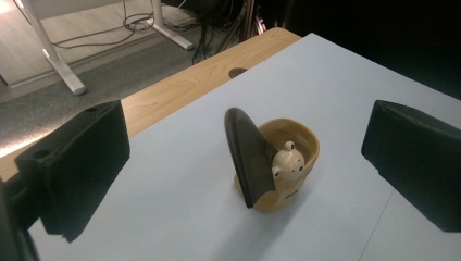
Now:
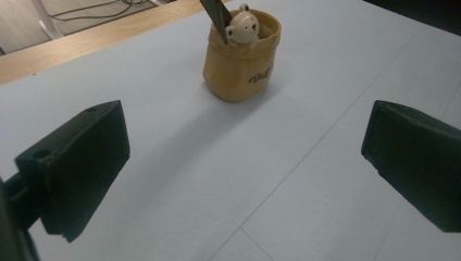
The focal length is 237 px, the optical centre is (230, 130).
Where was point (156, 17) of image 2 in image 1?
[174, 89]
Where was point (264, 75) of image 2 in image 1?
[299, 188]
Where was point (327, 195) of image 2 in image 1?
out of view
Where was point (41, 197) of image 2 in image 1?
on the gripper
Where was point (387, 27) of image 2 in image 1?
[405, 98]
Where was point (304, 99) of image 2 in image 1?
[337, 202]
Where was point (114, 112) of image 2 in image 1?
on the gripper
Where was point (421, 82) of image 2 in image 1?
hidden
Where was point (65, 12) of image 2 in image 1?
[69, 39]
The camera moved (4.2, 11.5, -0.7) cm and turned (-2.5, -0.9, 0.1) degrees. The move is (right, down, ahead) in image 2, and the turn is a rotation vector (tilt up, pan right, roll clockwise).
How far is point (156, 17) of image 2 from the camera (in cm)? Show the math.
Same point in image 1: (174, 89)
Lens distortion: small
Without the rotation = (174, 89) rotated by (2.5, 0.9, -0.1) degrees = (177, 79)
Shift in y = 79 - 17 = 62 px
Pixels from centre = 79 - 130 = -51 px
Depth = (focal length · move down - pixels from centre · move ahead) / shift = (237 · 11.5 - (-51) · (-0.7)) / 62 = (2725.5 - 35.7) / 62 = 2689.8 / 62 = 43.4 cm
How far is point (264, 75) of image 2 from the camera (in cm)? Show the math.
Same point in image 1: (299, 188)
Lens distortion: small
Without the rotation = (299, 188) rotated by (2.5, 0.9, -0.1) degrees = (302, 177)
Shift in y = 177 - 75 = 102 px
Pixels from centre = 177 - 130 = 47 px
Depth = (focal length · move down - pixels from centre · move ahead) / shift = (237 · 11.5 - 47 · (-0.7)) / 102 = (2725.5 - (-32.9)) / 102 = 2758.4 / 102 = 27.0 cm
